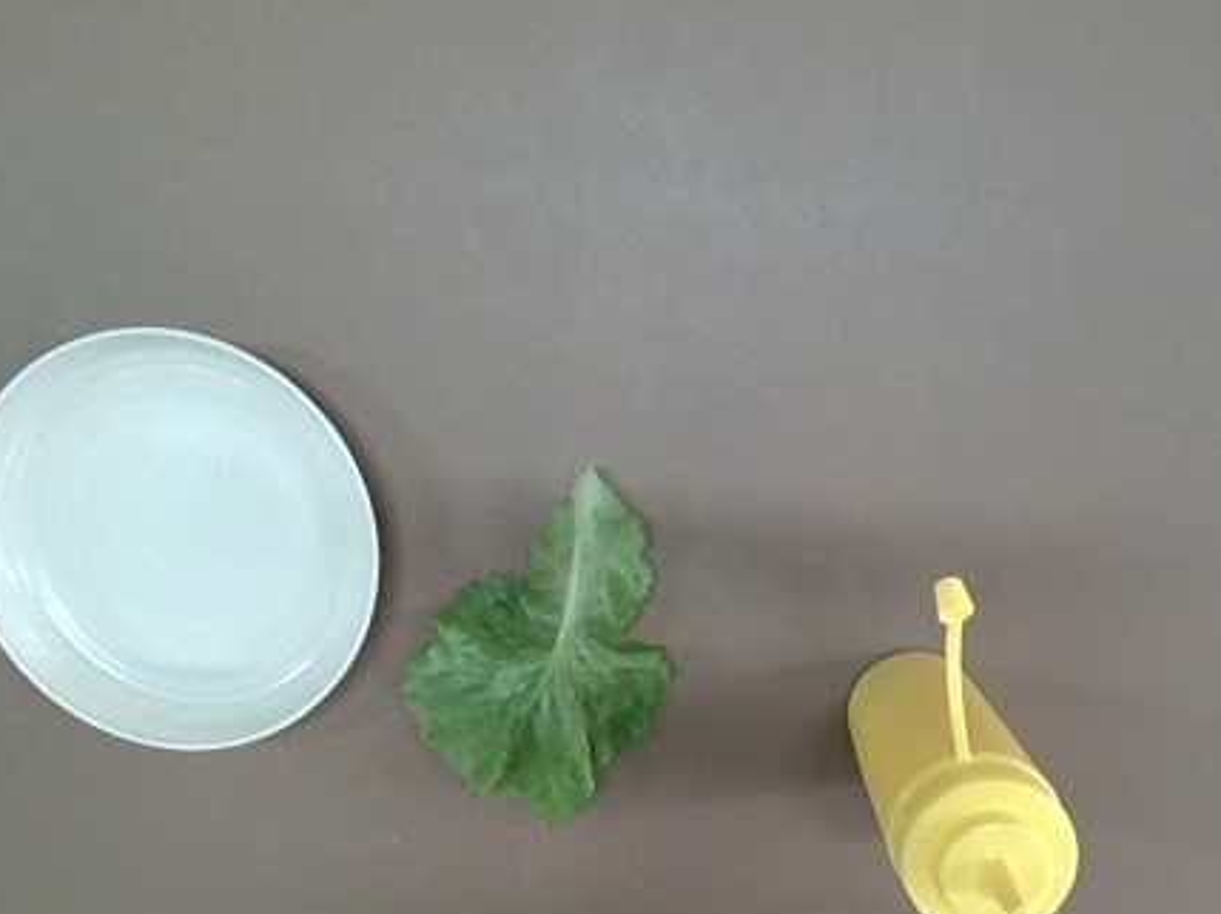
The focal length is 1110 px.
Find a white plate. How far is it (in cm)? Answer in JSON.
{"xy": [169, 542], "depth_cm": 52.9}
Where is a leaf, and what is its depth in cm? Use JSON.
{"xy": [530, 687], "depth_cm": 52.5}
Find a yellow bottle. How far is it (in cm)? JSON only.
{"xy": [980, 830], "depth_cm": 37.1}
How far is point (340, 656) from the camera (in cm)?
52.5
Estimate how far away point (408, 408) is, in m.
0.513
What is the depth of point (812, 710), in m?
0.542
